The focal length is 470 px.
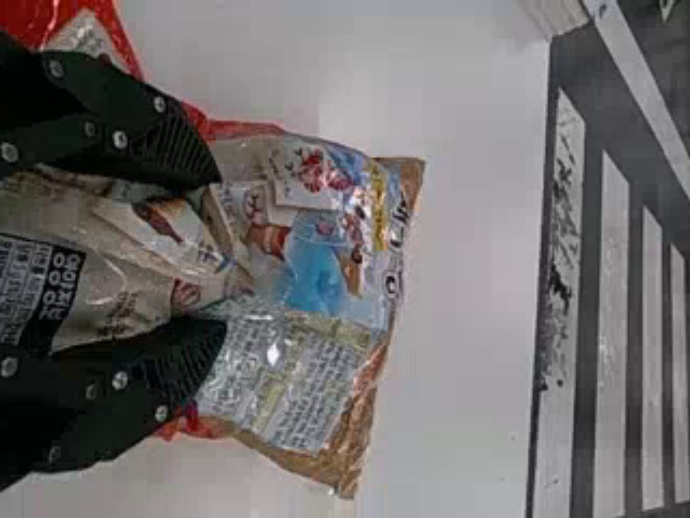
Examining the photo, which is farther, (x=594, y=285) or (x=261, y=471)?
(x=594, y=285)

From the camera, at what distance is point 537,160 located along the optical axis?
484 millimetres

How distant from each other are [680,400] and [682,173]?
2400 mm

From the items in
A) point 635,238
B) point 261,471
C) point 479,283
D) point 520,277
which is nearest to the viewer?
point 261,471

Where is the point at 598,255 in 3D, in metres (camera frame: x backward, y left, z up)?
(-2.754, -1.538, 0.020)

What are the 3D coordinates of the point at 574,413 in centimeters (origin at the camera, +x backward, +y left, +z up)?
(-234.4, -118.3, -79.5)

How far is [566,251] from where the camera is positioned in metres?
2.423

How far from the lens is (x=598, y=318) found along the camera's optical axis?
267.6cm

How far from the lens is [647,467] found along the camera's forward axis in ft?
10.378

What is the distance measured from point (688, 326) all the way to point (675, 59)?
294.6cm

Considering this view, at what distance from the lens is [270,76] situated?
25.9 centimetres

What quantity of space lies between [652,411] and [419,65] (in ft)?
12.967

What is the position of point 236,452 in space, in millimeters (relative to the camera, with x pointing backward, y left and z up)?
(-233, 53, -95)

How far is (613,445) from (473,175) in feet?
9.873

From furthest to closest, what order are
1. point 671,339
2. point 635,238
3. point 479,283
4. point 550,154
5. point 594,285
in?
point 671,339
point 635,238
point 594,285
point 550,154
point 479,283

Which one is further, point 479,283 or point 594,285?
point 594,285

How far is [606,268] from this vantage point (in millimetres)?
2863

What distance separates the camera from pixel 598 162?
287.6 centimetres

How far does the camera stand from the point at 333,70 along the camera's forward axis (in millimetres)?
292

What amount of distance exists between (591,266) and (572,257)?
283 mm

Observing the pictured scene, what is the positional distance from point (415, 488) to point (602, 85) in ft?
11.473

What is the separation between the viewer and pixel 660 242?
12.807 feet

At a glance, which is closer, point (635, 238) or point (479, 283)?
point (479, 283)
